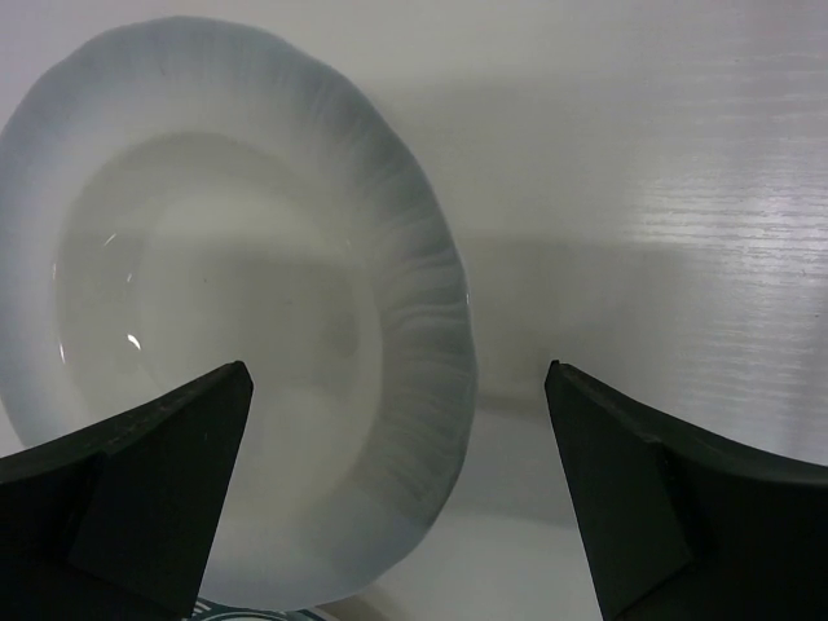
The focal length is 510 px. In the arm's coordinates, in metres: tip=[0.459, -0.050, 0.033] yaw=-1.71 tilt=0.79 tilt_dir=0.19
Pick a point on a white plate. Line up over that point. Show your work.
White plate: at (214, 206)
Going straight down, the gripper lands at: (398, 372)
Offset right in the image ~ -0.068 m
Offset up in the image ~ 0.051 m
Image right, in the arm's axes = (cos(yaw), sin(yaw)) = (cos(-1.71), sin(-1.71)) = (-0.139, -0.990)
Image up, in the arm's axes = (-sin(yaw), cos(yaw)) = (0.990, -0.139)
Move = offset right * image right + offset up * image up = -0.068 * (-0.139, -0.990) + 0.051 * (0.990, -0.139) = (0.060, 0.060) m
Target = tip + move = (0.459, -0.050) + (0.060, 0.060) = (0.519, 0.010) m
Distance to move = sqrt(0.060**2 + 0.060**2) = 0.085 m
Lined up before the move (within 0.02 m)? 0.085 >= 0.02, so no
